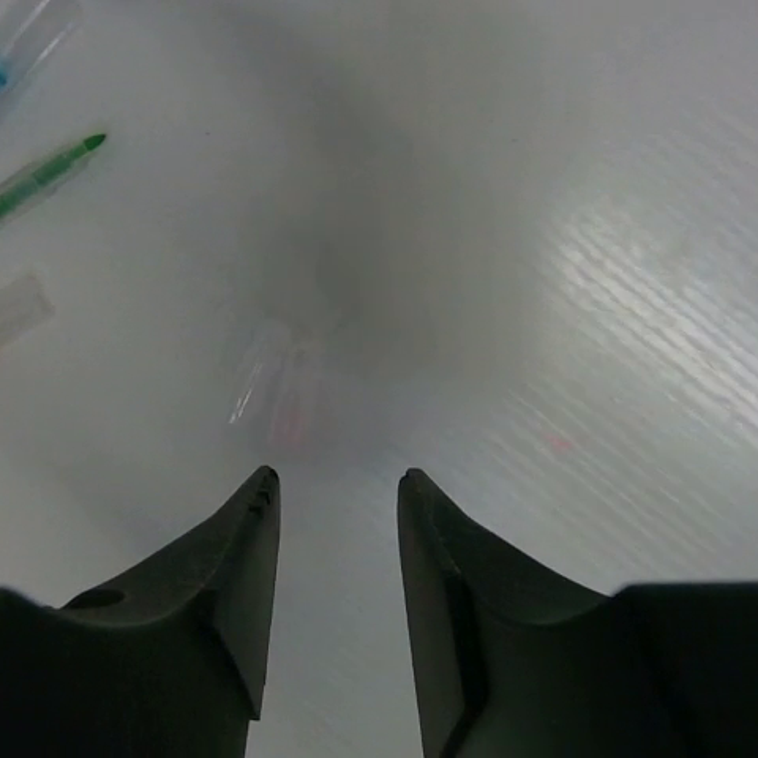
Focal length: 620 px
Along where the gripper points, the separation between its tips and the thin green pen at (x=27, y=188) is 8.9 cm.
With the gripper as reference, the blue pen at (x=30, y=30) sits to the left.
Centering the tool tip on the thin green pen at (x=27, y=188) calls for a sideways translation of 9.5 cm left.
Along the tool axis, the blue pen at (x=30, y=30) sits beyond the tool tip by 11.0 cm.
